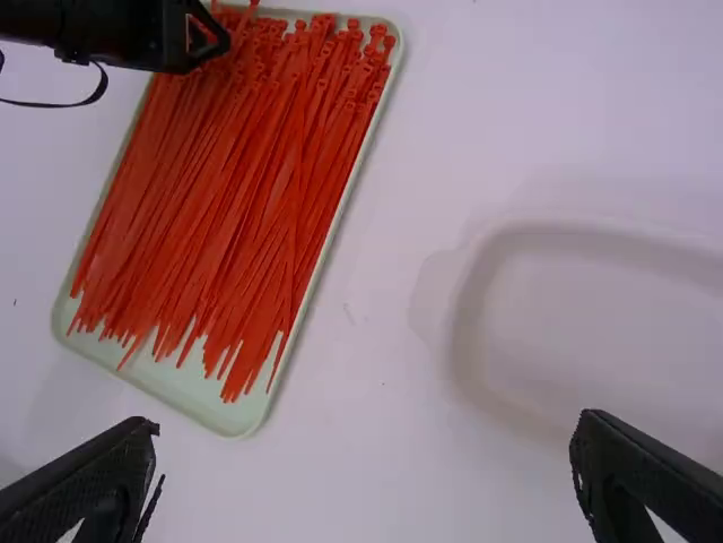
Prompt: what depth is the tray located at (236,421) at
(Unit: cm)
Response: about 35.9 cm

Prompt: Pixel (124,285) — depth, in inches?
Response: about 16.4 in

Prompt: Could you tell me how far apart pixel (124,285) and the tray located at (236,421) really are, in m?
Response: about 0.174 m

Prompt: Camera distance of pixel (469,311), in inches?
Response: about 12.0 in

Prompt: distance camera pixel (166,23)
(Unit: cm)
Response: about 32.1 cm

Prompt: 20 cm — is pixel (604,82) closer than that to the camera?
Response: no

